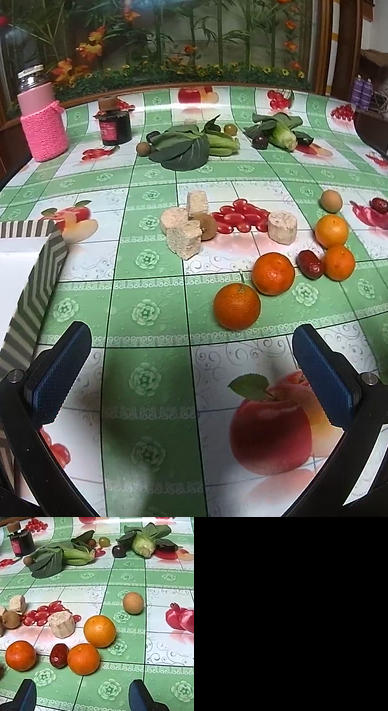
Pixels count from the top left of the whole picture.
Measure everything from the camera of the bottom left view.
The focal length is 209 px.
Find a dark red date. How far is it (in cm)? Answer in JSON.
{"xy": [59, 655], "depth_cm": 20.6}
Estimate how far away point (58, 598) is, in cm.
30.8
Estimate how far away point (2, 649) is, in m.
0.249
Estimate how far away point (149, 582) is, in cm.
30.2
